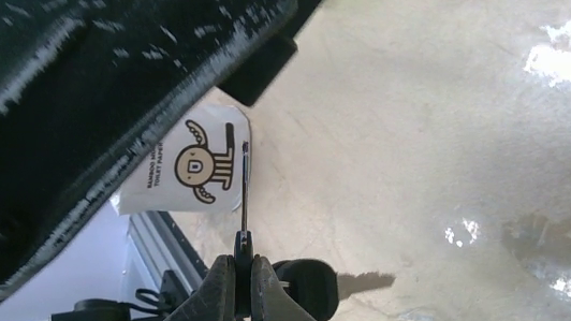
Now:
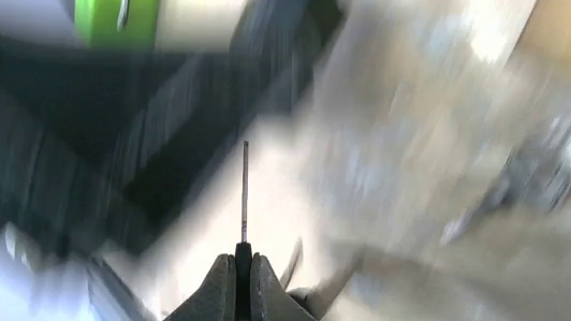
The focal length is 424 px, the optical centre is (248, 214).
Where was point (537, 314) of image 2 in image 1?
out of view
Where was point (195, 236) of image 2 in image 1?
[306, 231]
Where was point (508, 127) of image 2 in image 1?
out of view
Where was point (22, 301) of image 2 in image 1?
hidden
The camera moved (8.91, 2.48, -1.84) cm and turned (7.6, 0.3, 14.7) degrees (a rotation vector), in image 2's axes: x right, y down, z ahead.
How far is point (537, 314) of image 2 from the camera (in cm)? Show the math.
In image 1: out of view, so can't triangulate
Depth ≈ 12.6 cm
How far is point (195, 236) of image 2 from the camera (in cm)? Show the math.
In image 1: (306, 231)
Lens distortion: small
Corrected for the turn = (306, 231) rotated by (-7.6, -0.3, -14.7) degrees = (314, 272)
Shift in x = 314 - 195 = 119 px
Pixels from centre = 314 - 248 = 66 px
Depth = (focal length × move right - pixels from centre × move ahead) / shift = (424 × 8.91 - 66 × (-1.84)) / 119 = (3777.84 - (-121.44)) / 119 = 3899.28 / 119 = 32.8 cm
